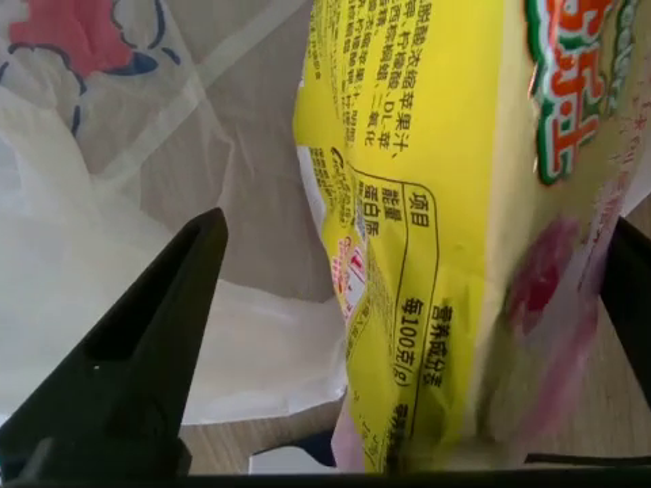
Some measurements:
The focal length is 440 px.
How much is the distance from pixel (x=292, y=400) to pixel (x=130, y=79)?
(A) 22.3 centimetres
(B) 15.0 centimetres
(B) 15.0 centimetres
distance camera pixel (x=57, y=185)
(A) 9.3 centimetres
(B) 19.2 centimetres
(B) 19.2 centimetres
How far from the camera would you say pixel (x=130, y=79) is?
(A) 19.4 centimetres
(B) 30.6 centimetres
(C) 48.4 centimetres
(A) 19.4 centimetres
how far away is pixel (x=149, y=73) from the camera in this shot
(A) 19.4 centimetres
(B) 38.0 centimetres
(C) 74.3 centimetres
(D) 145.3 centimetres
(A) 19.4 centimetres
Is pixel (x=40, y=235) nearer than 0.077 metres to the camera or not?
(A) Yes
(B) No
(B) No
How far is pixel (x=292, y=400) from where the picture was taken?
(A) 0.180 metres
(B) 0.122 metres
(A) 0.180 metres
